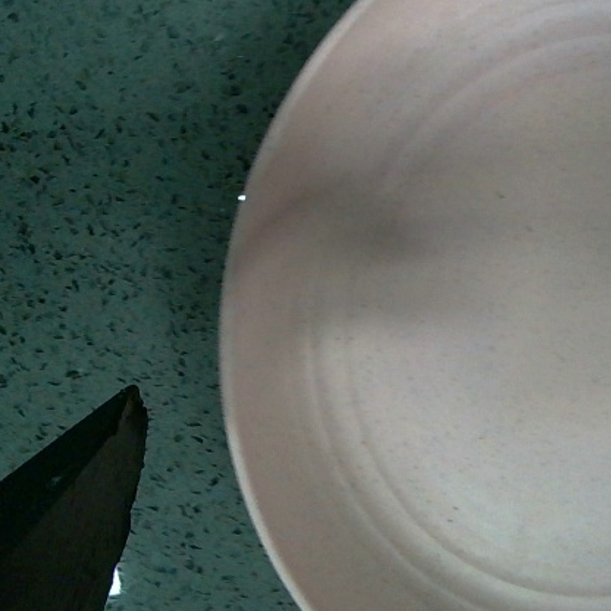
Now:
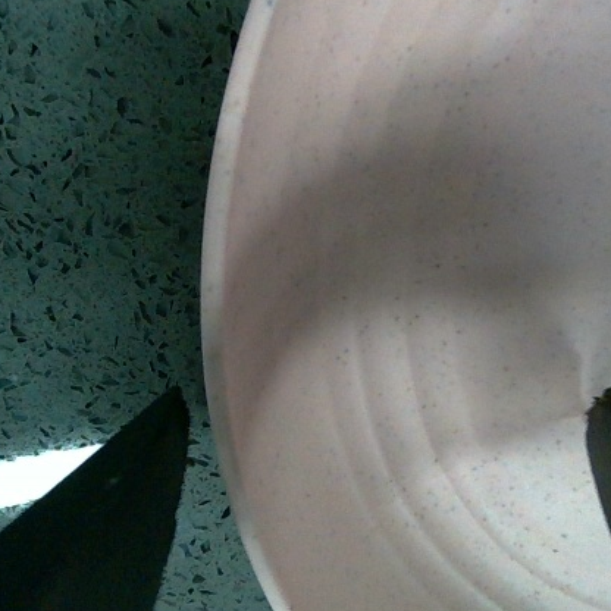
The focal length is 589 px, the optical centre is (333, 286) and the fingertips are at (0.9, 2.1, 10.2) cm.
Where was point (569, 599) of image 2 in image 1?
[461, 562]
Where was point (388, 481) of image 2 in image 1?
[329, 453]
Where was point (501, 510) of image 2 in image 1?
[409, 484]
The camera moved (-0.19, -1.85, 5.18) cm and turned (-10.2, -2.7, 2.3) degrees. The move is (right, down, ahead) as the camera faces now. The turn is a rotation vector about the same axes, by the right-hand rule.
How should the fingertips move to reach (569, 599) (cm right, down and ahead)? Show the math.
Match in image 1: (461, 562)
Lens distortion: small
With the camera's turn undone = (461, 562) rotated by (10.2, 2.7, -2.3) degrees = (490, 440)
Parallax in y = 440 - 599 = -159 px
Pixels from centre = 440 - 286 = 154 px
Depth = (focal length * move down - pixels from centre * move ahead) / parallax = (589 * (-1.85) - 154 * 5.18) / (-159) = (-1089.65 - 797.72) / (-159) = -1887.37 / (-159) = 11.9 cm
Right of the camera = (x - centre x) * depth / focal length = (569 - 333) * 11.9 / 589 = 4.8 cm
Down from the camera = (y - centre y) * depth / focal length = (599 - 286) * 11.9 / 589 = 6.3 cm
From the fingertips = (right, down, depth) - fingertips = (4.8, 6.3, 11.9) - (0.9, 2.1, 10.2) = (3.9, 4.2, 1.7) cm
Is that point where the fingertips would close? no
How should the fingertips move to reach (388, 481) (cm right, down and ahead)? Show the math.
Match in image 1: (329, 453)
Lens distortion: small
With the camera's turn undone = (329, 453) rotated by (10.2, 2.7, -2.3) degrees = (361, 344)
Parallax in y = 344 - 481 = -137 px
Pixels from centre = 344 - 286 = 58 px
Depth = (focal length * move down - pixels from centre * move ahead) / parallax = (589 * (-1.85) - 58 * 5.18) / (-137) = (-1089.65 - 300.44) / (-137) = -1390.09 / (-137) = 10.1 cm
Right of the camera = (x - centre x) * depth / focal length = (388 - 333) * 10.1 / 589 = 0.9 cm
Down from the camera = (y - centre y) * depth / focal length = (481 - 286) * 10.1 / 589 = 3.3 cm
From the fingertips = (right, down, depth) - fingertips = (0.9, 3.3, 10.1) - (0.9, 2.1, 10.2) = (0.0, 1.2, -0.1) cm
Is that point where the fingertips would close? maybe
